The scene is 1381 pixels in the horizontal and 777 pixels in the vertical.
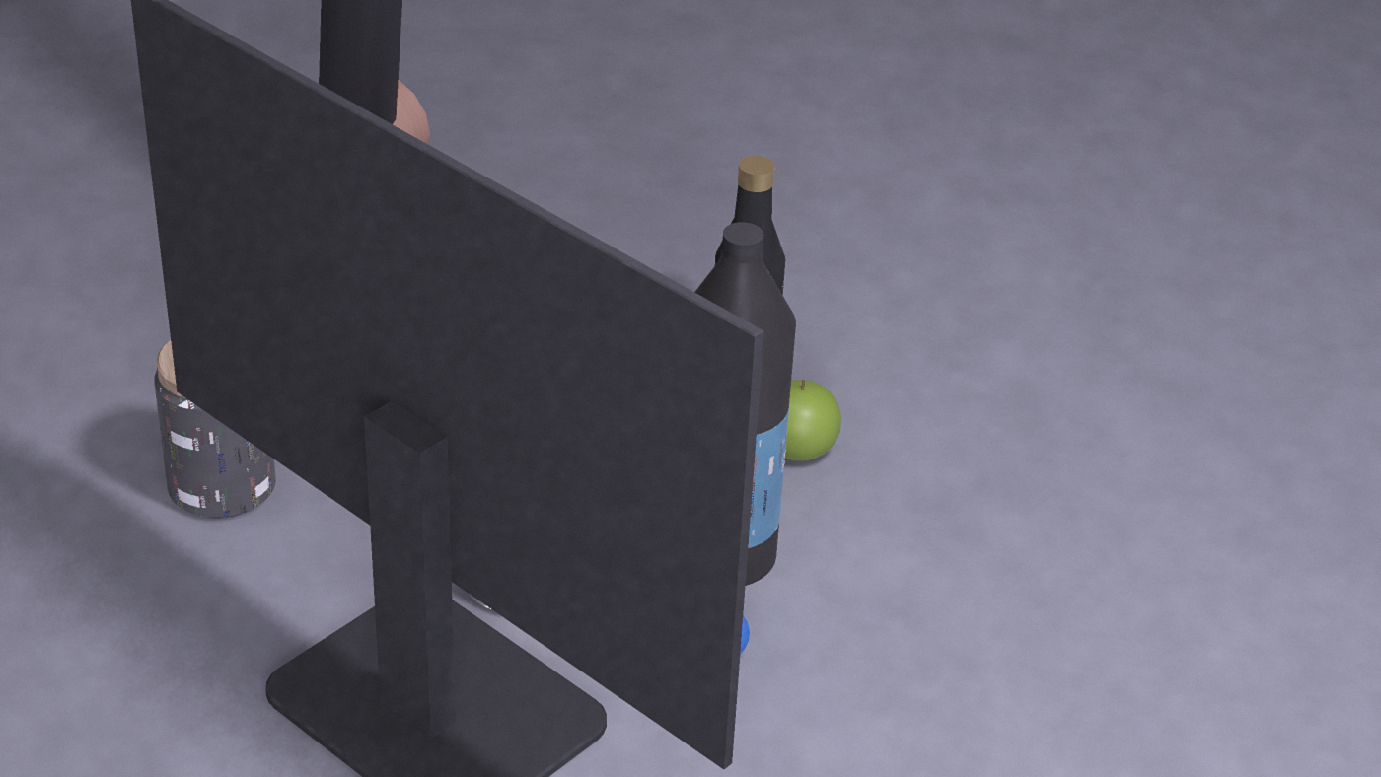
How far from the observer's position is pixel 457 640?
5.892 feet

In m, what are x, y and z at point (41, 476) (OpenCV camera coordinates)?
(-0.539, 0.073, 1.944)

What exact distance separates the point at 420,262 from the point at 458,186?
83mm

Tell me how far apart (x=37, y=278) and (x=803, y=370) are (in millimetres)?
714

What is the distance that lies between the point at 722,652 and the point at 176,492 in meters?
0.631

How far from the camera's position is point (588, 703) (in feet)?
5.735

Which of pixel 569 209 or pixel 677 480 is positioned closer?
pixel 677 480

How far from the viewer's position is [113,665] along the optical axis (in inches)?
69.83

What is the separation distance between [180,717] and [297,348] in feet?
0.990

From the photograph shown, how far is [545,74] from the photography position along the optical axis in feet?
8.210

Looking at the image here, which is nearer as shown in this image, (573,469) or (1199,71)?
(573,469)

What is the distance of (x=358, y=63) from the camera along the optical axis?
6.432 ft

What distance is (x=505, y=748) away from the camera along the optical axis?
170.8 cm

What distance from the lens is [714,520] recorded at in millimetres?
1402

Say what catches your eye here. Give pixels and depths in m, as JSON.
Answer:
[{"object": "monitor", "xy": [455, 419], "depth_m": 1.550}]

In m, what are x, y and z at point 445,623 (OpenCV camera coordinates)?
(-0.174, 0.167, 1.660)

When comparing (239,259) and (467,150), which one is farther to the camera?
(467,150)

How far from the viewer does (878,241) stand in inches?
89.54
